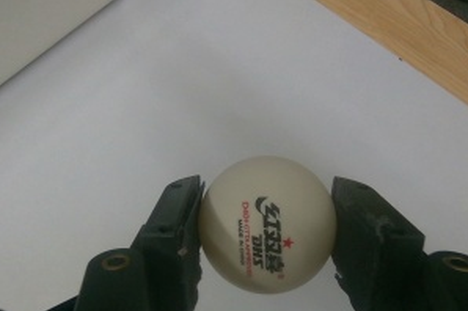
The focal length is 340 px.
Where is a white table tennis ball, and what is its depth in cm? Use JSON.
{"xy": [267, 217], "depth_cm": 8.4}
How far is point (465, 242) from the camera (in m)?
0.245
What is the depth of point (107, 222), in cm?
24.5
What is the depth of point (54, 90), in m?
0.276
